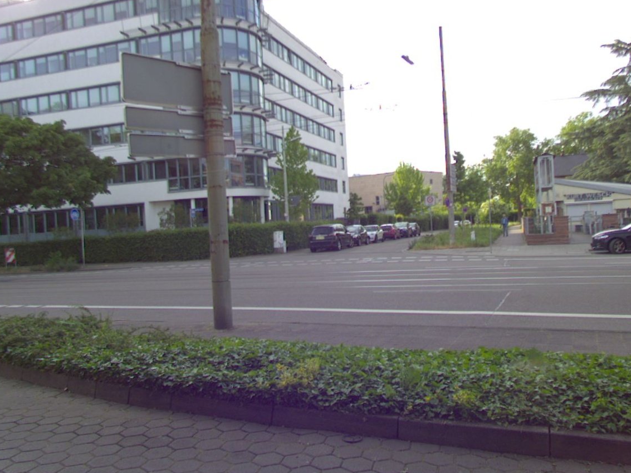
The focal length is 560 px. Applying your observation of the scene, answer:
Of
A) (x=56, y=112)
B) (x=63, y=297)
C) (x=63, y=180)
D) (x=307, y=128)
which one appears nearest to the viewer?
(x=63, y=297)

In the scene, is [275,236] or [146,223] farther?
[146,223]

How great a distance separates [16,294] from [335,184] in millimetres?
53033

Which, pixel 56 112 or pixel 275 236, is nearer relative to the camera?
pixel 275 236

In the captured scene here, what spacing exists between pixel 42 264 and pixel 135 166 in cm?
1046

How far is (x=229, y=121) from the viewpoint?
389 inches

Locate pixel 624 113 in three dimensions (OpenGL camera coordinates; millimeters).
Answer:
(42229, 16418, -74425)

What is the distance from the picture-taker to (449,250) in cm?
2949

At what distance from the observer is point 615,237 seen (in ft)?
74.5

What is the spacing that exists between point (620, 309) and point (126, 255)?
2946 centimetres

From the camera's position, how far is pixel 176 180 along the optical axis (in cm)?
4216

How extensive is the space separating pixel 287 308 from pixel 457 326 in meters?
4.24

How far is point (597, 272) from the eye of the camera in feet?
49.5

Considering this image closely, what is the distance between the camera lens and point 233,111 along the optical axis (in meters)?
9.94

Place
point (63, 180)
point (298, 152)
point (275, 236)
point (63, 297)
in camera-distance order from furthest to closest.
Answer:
point (298, 152)
point (275, 236)
point (63, 180)
point (63, 297)

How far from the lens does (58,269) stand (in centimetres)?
3114

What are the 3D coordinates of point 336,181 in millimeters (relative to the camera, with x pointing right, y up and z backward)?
(2634, 6821, -70097)

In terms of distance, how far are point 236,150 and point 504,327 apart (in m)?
5.48

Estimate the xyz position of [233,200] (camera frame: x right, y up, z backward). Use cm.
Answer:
(-615, 266, -4204)

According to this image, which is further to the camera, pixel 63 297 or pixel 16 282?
pixel 16 282

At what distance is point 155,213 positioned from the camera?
43.7m

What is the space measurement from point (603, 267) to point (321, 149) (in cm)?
5082

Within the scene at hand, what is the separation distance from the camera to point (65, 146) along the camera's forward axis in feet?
108
